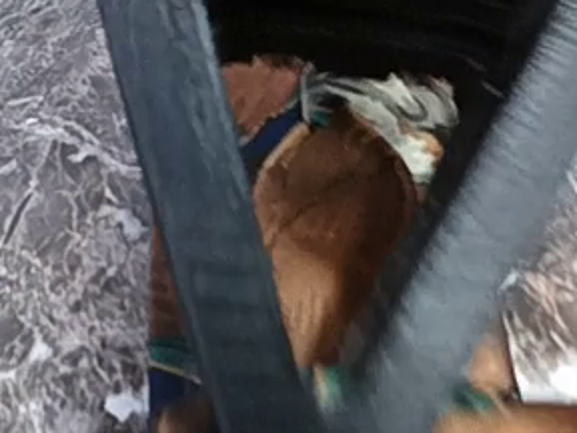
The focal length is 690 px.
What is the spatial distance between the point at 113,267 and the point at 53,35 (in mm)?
113

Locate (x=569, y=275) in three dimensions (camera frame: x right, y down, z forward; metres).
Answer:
(0.058, 0.011, 0.134)

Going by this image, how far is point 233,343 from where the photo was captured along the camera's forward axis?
0.211ft

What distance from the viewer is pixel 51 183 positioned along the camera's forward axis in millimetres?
175

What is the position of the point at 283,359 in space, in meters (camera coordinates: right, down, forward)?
(-0.001, 0.014, 0.065)

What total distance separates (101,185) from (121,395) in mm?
61

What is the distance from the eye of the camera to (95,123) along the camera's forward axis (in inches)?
7.42

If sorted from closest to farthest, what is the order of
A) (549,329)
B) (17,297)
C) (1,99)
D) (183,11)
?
(183,11) < (549,329) < (17,297) < (1,99)

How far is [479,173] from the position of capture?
6.4cm

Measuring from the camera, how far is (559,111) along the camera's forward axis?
0.063 m

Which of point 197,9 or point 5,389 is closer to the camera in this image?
point 197,9

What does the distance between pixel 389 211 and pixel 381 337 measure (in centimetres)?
2.8

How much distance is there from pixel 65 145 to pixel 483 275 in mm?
147

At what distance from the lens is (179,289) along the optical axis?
65mm

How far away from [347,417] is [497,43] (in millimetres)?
46

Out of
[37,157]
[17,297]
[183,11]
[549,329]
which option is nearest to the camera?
[183,11]

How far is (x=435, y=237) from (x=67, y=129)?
0.487 feet

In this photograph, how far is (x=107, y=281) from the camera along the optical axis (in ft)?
0.494

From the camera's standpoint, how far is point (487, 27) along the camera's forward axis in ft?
0.247

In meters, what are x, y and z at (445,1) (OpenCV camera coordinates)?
(0.017, -0.024, 0.071)

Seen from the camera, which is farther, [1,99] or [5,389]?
[1,99]

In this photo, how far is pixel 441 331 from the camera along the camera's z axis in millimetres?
65

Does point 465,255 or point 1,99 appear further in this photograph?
point 1,99
